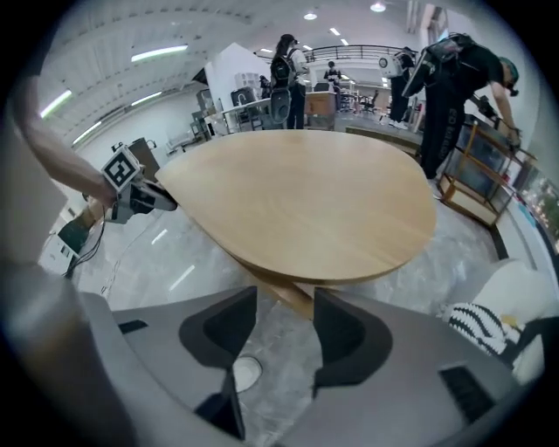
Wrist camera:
How far is the spot at (184, 226) from where the picture was taken?
The spot at (184, 226) is at a depth of 0.842 meters.
Has the spot at (187, 287) got more than 0.2 meters of space between it and the camera? Write 1 for yes and 0 for no.
1
What's the distance from my viewpoint to the spot at (165, 247)?
The distance from the camera to the spot at (165, 247) comes out to 0.724 meters.
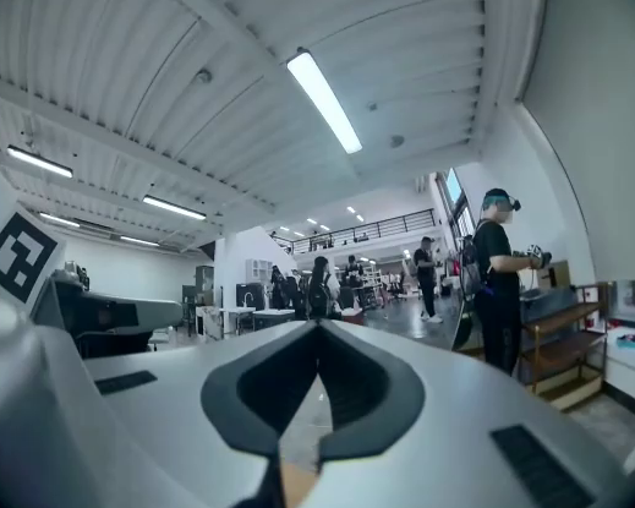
How far is the spot at (248, 124) from where the picture was taken?
The spot at (248, 124) is at a depth of 1.627 meters.
Has the spot at (420, 99) got more than 0.8 meters of space between it and the camera? Write 1 for yes and 0 for no.
1
What's the distance from my viewpoint to the spot at (248, 69)?
The distance from the camera to the spot at (248, 69) comes out to 1.030 meters.
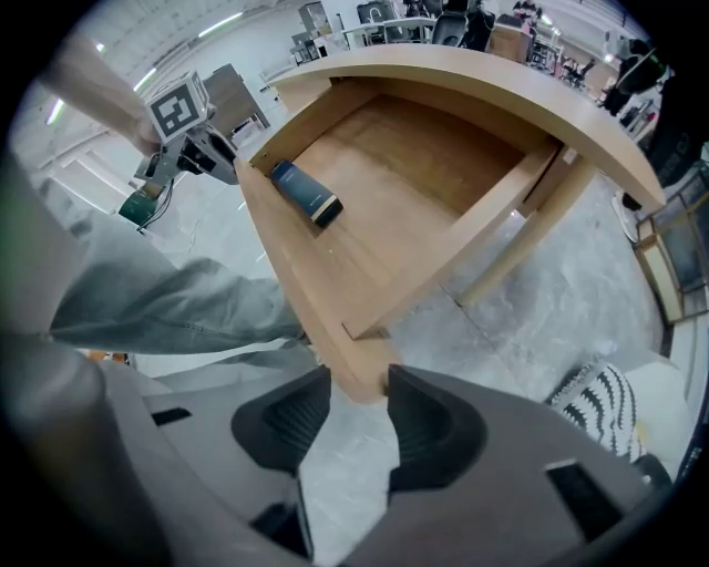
How far is the spot at (221, 167) from where the picture was taken?
The spot at (221, 167) is at a depth of 0.179 meters.
Has the spot at (496, 377) got more than 0.7 meters of space between it and the camera? Write 1 for yes and 0 for no.
0
What's the distance from my viewpoint to the spot at (420, 315)?
The distance from the camera to the spot at (420, 315) comes out to 0.447 meters.
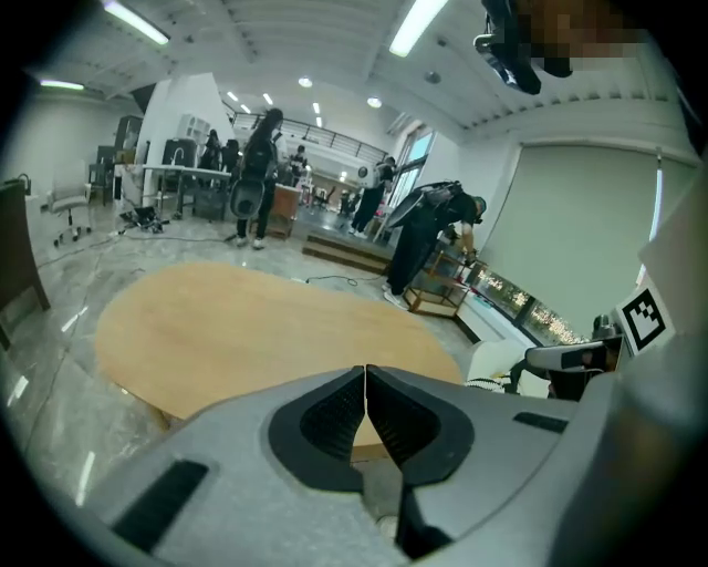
How far is the spot at (357, 268) from where the picture was taken?
The spot at (357, 268) is at a depth of 2.313 meters.
Has the spot at (311, 234) got more than 3 meters of space between it and the camera? Write 1 for yes and 0 for no.
0
What's the distance from my viewpoint to the spot at (269, 256)?
The distance from the camera to the spot at (269, 256) comes out to 1.681 meters.
